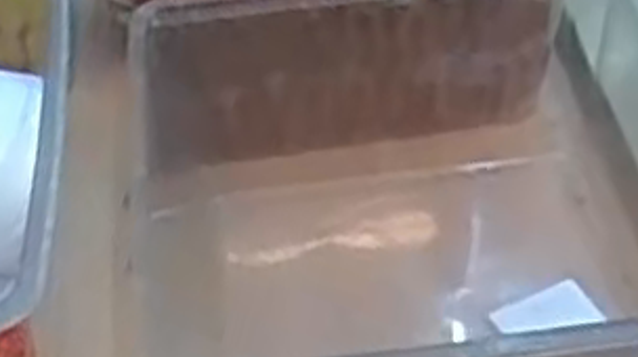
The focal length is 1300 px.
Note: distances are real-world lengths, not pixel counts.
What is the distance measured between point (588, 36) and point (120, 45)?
175.6 centimetres

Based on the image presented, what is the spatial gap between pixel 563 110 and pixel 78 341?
0.377m

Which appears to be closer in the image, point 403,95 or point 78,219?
point 78,219

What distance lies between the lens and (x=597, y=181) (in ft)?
2.769

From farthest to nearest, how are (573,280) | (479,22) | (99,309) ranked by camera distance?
(479,22)
(573,280)
(99,309)

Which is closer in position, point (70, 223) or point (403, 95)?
point (70, 223)

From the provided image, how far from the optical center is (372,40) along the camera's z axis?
0.830 m

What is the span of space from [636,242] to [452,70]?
0.189 metres

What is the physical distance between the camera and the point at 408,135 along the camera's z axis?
2.999 feet

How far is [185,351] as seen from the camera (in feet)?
2.358

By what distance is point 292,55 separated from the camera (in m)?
0.830

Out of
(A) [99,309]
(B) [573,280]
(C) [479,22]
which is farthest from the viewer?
(C) [479,22]

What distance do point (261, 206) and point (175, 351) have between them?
138mm

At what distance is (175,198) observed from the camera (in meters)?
0.817

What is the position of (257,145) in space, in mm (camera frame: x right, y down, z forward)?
(-42, -23, 906)

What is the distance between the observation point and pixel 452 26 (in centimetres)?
85.1

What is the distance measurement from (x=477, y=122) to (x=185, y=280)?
266mm

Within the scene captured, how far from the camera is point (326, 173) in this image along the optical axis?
2.836ft

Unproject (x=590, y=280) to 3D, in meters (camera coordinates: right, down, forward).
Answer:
(0.165, 0.062, 0.784)

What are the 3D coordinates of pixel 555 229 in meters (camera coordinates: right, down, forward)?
(0.148, 0.032, 0.809)

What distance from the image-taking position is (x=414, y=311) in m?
0.778

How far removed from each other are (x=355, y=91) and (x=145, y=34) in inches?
7.02

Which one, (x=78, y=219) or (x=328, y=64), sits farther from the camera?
(x=328, y=64)
